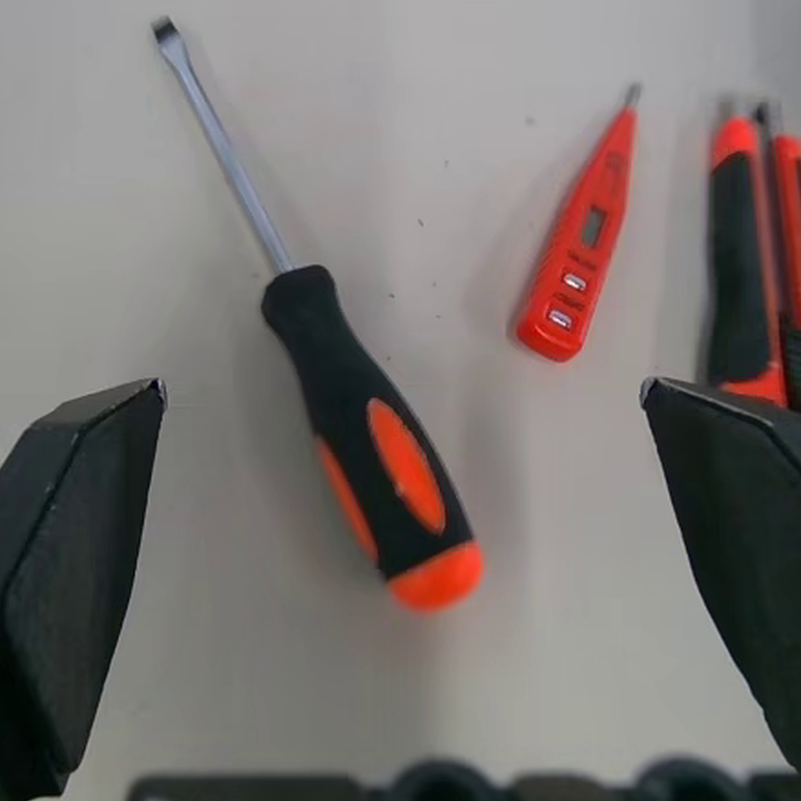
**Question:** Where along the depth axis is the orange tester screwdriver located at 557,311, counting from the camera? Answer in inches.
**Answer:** From the viewpoint of this photo, the orange tester screwdriver located at 557,311 is 7.3 in away.

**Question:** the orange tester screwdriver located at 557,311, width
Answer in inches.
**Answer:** Side to side, the width of the orange tester screwdriver located at 557,311 is about 0.6 in.

